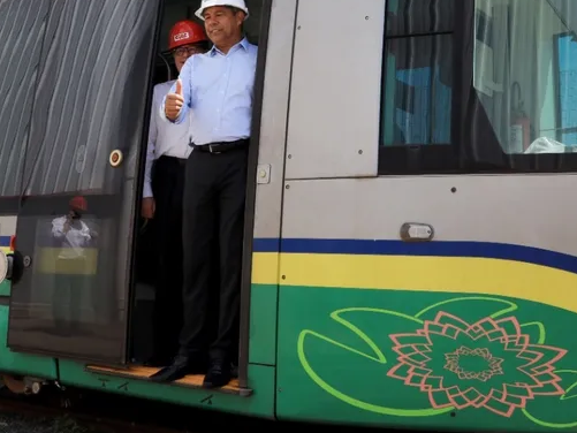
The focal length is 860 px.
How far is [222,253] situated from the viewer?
14.2ft

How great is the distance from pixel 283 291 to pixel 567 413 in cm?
128

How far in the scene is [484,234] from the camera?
3427mm

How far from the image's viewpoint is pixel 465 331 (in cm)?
344

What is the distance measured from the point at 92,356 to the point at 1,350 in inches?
34.2

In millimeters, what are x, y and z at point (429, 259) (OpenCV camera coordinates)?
(572, 173, 3525)

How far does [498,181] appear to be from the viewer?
3425mm

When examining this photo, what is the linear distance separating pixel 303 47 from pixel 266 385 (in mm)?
1525

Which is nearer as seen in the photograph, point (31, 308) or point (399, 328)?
point (399, 328)

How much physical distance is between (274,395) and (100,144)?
1664 mm

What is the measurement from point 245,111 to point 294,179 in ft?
2.04

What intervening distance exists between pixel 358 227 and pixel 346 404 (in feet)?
2.43

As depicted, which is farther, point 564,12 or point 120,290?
point 120,290

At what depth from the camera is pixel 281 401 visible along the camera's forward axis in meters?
3.86

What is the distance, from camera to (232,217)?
14.2 ft

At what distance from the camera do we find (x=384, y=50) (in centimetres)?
373

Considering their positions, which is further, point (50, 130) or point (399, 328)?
point (50, 130)

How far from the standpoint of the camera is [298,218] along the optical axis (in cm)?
386

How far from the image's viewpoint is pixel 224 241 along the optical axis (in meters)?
4.34

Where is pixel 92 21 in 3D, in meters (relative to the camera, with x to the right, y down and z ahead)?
(-1.11, -1.11, 4.86)

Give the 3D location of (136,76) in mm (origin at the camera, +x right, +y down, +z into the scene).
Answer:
(-797, -736, 4522)
